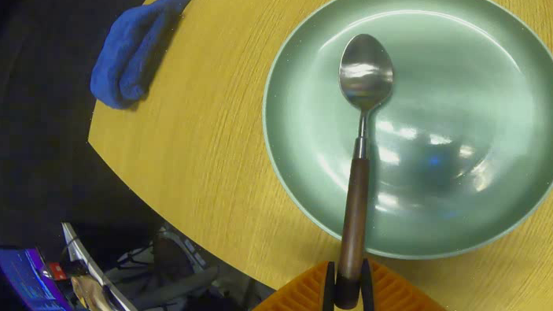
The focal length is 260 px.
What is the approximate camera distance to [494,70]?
122mm

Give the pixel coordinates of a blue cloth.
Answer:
[134, 49]

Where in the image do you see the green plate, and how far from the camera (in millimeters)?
(518,66), 108 millimeters

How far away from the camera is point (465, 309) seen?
12.2cm

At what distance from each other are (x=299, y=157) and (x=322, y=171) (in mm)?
21

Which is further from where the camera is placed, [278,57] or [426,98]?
[278,57]

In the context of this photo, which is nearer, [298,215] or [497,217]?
[497,217]

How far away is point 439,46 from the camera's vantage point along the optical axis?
14.4cm

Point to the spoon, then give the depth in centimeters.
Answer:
[358, 145], 15.6 centimeters

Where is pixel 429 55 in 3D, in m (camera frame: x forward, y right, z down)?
(0.148, 0.104, -0.085)

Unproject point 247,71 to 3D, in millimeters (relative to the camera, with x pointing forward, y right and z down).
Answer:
(239, -32, -92)

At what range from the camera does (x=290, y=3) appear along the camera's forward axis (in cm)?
22.2

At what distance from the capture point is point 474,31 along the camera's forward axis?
126mm

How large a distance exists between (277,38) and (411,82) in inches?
5.34

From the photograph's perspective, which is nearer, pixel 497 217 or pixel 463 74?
pixel 497 217

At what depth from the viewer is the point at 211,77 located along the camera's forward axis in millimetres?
264

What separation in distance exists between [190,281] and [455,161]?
4.626 ft

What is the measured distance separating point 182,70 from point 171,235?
5.110 feet

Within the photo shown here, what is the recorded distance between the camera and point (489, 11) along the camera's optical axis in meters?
0.106

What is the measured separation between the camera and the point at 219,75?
0.258 meters
